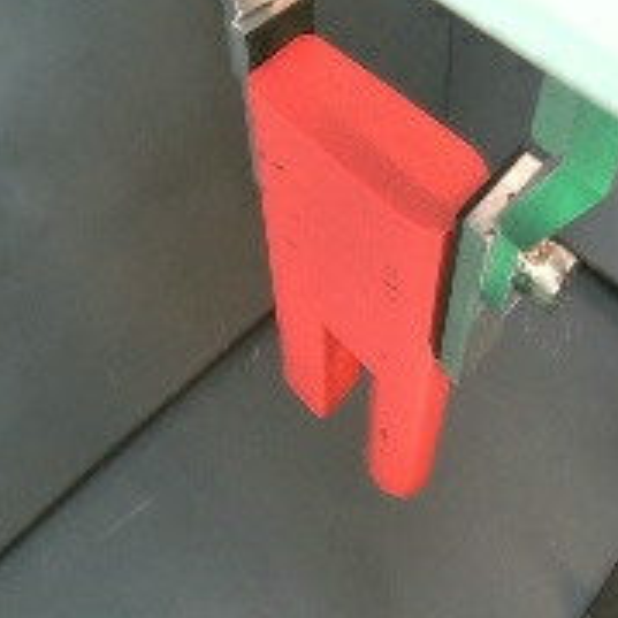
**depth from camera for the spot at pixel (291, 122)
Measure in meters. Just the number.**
0.130

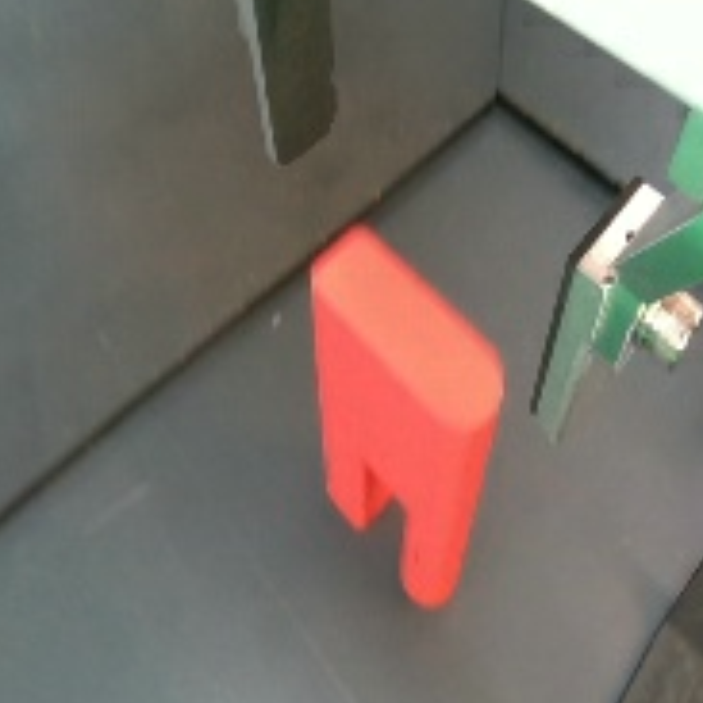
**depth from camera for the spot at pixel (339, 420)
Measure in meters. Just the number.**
0.211

